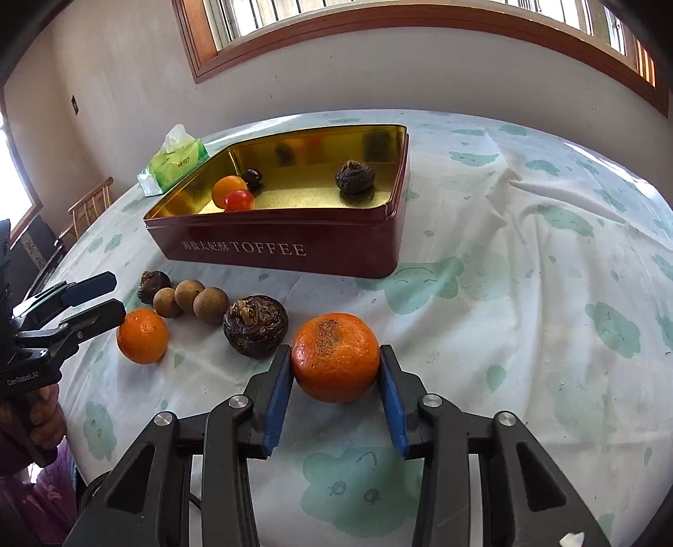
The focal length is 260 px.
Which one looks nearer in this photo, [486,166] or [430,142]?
[486,166]

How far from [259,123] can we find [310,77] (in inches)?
8.04

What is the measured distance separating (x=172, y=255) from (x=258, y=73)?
0.73 meters

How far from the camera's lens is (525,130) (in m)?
0.34

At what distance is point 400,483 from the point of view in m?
0.08

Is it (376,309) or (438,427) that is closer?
(438,427)

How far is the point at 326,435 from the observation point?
10.6 centimetres

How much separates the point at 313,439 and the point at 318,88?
2.547 feet

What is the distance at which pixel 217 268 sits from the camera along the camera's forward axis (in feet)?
0.66

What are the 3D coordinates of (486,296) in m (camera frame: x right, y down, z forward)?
(0.090, 0.006, 0.135)

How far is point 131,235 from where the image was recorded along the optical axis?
0.30 meters

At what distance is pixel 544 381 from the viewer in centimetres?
9.6

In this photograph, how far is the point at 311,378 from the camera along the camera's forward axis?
100mm

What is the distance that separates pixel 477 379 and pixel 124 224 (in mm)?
533

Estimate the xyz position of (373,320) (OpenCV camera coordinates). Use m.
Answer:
(0.021, 0.019, 0.143)

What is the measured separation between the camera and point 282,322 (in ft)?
0.46

